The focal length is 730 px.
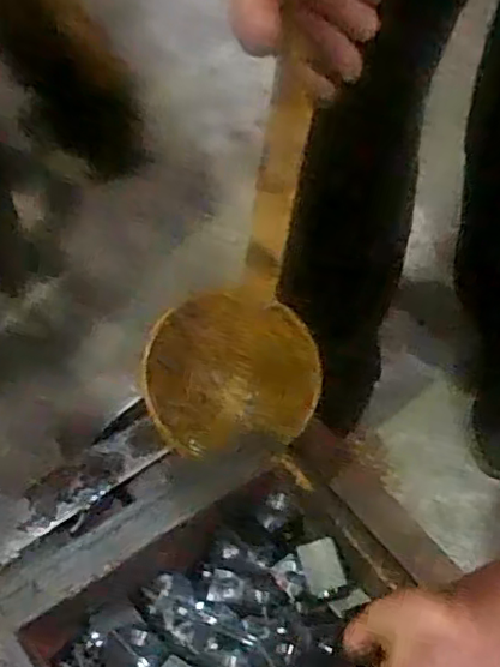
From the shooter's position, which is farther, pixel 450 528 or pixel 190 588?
pixel 450 528

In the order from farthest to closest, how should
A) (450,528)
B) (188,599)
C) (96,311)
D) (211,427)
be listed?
1. (96,311)
2. (450,528)
3. (211,427)
4. (188,599)

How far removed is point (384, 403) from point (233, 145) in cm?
53.6

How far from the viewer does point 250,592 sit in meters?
0.512

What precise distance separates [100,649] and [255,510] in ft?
0.494

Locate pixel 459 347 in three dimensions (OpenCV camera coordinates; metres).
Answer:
(0.266, 0.023, 0.945)

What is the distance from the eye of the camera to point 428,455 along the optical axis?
0.870 m

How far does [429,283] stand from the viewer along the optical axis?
3.210 ft

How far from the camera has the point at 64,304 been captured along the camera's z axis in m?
0.996

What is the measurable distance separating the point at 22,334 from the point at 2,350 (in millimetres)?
38

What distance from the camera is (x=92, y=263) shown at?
1049 millimetres

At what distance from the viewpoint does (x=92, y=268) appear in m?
1.046

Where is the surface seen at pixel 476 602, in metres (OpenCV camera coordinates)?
(0.123, 0.145, 0.373)

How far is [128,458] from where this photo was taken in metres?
0.680

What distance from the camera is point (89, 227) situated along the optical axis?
1087 millimetres

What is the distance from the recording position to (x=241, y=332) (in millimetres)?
621

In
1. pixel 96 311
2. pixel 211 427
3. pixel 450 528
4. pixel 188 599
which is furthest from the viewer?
pixel 96 311

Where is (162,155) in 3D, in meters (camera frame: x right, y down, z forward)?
(-0.135, -0.260, 1.207)

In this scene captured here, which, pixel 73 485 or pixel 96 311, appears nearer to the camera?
pixel 73 485

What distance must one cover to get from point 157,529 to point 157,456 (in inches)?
7.96

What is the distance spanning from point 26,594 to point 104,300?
614 mm

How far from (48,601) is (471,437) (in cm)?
59.7

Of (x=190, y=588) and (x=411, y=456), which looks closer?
(x=190, y=588)
